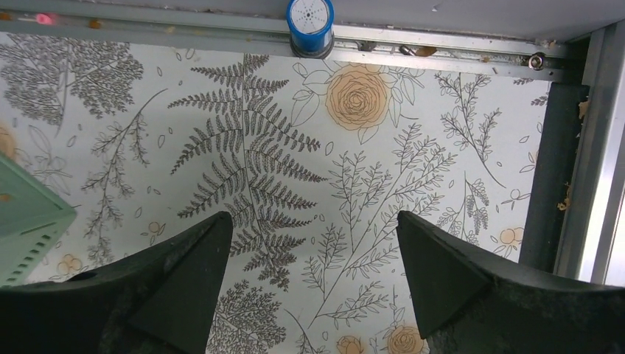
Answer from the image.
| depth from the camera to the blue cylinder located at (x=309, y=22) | 7.2 inches. |
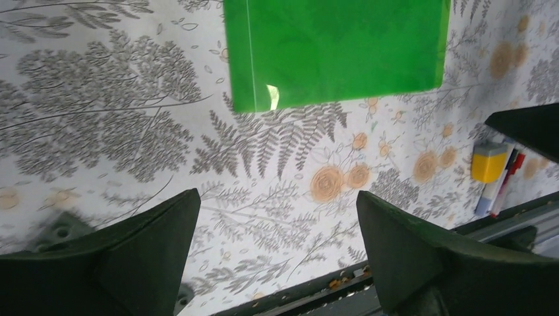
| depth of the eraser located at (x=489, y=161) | 14.7 inches. |
